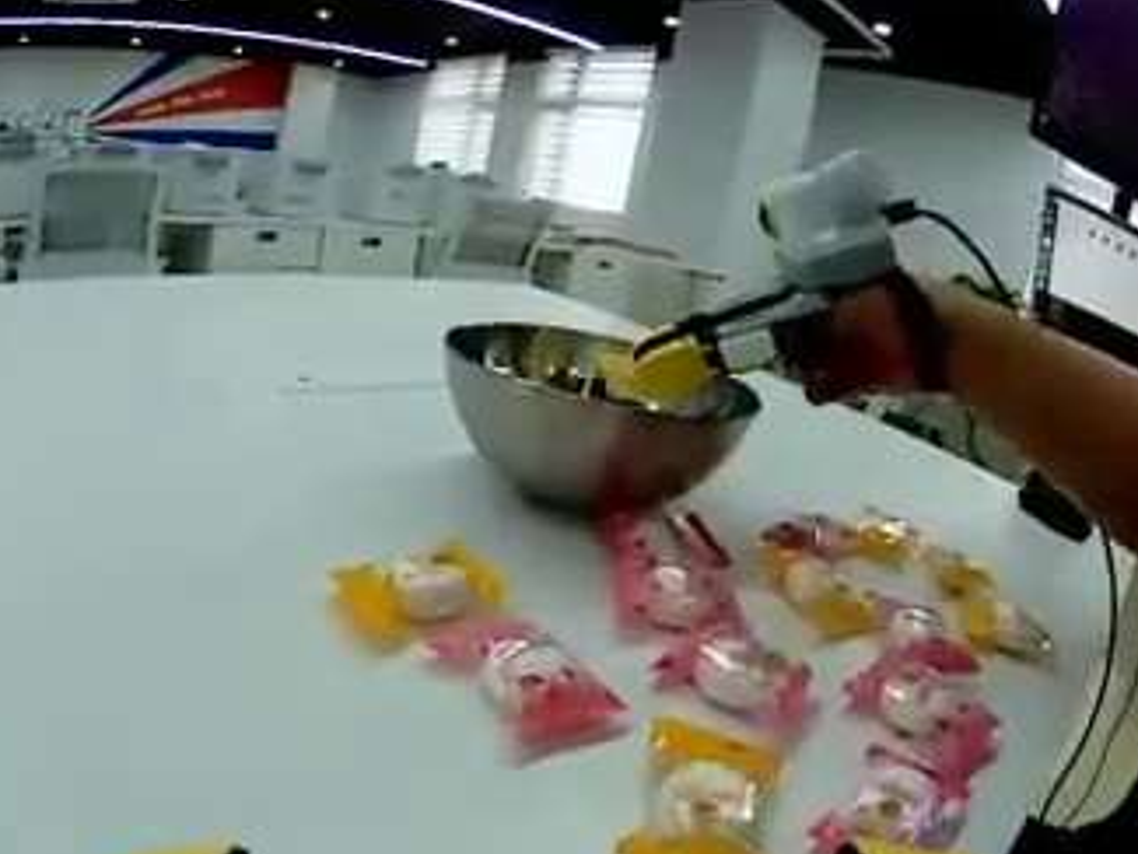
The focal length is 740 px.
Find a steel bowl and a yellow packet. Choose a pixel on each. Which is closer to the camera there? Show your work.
Steel bowl: pixel (586, 453), depth ≈ 38.6 cm
Yellow packet: pixel (698, 848), depth ≈ 20.5 cm
Depths: 20.5 < 38.6
Closer to the camera: yellow packet
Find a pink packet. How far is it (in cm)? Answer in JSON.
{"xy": [744, 680], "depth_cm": 29.0}
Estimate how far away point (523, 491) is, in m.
0.47
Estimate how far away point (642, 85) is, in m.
5.06
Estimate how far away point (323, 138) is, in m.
6.53
